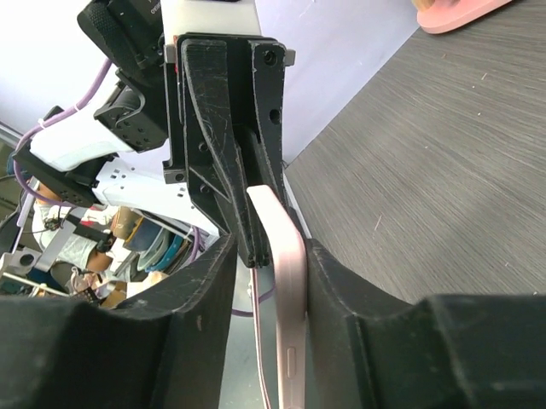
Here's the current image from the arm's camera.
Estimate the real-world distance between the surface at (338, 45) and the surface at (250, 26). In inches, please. 22.3 in
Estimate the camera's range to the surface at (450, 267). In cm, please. 34.6 cm
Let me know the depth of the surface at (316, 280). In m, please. 0.100 m
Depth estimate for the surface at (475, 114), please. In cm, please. 42.3 cm
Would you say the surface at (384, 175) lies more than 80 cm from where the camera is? No
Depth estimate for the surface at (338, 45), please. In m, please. 0.690 m
